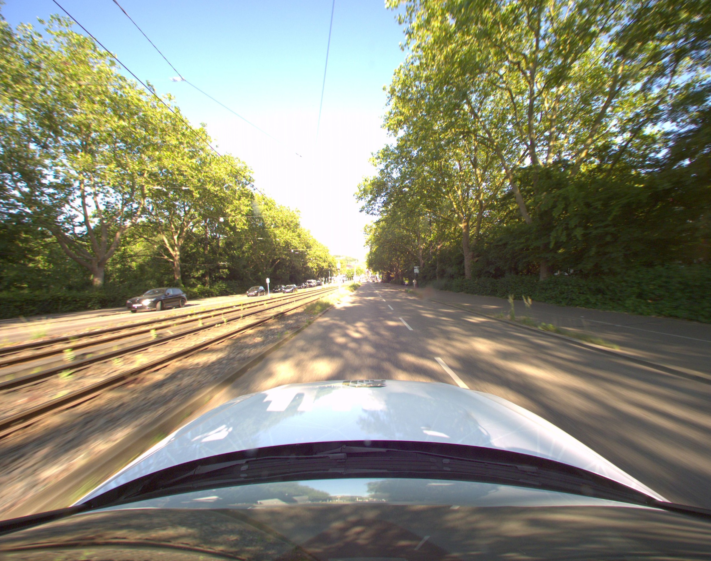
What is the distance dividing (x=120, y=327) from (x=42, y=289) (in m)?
14.5

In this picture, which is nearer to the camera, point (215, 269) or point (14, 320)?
point (14, 320)

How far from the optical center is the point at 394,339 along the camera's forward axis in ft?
23.2

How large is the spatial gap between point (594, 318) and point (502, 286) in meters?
9.74

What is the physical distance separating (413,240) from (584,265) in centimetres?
4397

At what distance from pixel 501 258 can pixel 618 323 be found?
14.5 meters

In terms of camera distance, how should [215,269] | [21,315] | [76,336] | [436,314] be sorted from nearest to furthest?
[76,336] < [436,314] < [21,315] < [215,269]

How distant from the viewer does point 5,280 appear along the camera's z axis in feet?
58.4

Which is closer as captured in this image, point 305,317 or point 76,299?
point 305,317

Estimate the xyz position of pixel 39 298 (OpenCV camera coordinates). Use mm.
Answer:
(-20084, 1237, 16631)

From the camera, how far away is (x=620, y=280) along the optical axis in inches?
396

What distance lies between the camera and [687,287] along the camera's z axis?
798 centimetres

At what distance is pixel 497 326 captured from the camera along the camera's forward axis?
900cm

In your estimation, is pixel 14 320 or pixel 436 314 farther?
pixel 14 320

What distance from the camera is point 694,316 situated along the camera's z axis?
773 cm

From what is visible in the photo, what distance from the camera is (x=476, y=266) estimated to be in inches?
882

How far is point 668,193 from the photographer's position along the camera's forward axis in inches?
403

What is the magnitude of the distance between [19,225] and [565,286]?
33.1m

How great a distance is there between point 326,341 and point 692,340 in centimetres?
821

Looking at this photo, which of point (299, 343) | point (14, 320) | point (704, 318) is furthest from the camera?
point (14, 320)

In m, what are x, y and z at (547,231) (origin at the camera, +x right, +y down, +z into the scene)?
(9.09, -2.28, 12.96)

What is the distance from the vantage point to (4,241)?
17212mm

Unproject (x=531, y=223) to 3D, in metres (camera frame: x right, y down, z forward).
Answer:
(8.91, -2.84, 13.90)
